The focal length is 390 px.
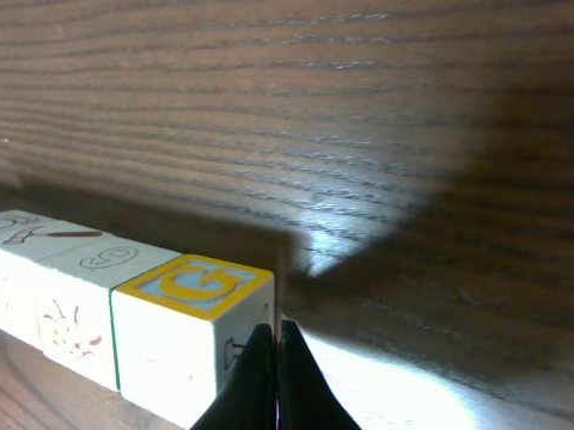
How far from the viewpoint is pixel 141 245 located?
0.118m

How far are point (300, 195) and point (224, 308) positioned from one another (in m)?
0.033

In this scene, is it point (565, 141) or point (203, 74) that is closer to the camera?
point (565, 141)

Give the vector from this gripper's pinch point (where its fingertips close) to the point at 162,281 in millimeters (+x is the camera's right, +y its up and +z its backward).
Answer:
(-26, 18, 0)

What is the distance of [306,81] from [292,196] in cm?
2.7

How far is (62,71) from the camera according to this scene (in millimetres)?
123

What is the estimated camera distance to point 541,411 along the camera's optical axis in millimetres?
83

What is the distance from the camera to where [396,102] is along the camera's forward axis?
3.21 inches

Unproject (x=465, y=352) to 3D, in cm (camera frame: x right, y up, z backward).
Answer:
(4.0, -3.1, -8.7)

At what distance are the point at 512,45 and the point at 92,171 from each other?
0.396 feet

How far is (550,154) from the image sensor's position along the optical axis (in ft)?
0.239

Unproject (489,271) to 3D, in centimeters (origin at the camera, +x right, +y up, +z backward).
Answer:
(4.2, -1.2, -8.2)

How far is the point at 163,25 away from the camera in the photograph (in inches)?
4.03

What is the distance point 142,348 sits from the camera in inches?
3.49

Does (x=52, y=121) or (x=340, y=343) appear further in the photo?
(x=52, y=121)

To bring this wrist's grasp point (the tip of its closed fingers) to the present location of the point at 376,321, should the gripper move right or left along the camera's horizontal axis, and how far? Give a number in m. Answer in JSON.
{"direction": "right", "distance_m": 0.026}

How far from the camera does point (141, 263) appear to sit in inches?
4.13

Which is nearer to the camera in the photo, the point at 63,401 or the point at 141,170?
the point at 141,170

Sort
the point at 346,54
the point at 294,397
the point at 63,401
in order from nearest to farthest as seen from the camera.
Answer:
1. the point at 294,397
2. the point at 346,54
3. the point at 63,401

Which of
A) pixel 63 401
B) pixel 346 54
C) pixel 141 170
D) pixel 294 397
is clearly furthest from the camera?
pixel 63 401

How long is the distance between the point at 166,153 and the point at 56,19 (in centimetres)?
5.9

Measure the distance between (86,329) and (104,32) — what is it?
0.278 feet

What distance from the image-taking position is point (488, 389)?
0.087 m

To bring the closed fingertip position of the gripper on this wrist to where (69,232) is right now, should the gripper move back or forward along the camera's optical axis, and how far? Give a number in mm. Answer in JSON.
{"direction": "forward", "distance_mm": 32}

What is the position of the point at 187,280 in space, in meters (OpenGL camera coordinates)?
(-0.025, -0.016, -0.097)

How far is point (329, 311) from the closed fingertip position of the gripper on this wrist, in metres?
0.019

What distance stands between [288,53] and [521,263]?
0.067 meters
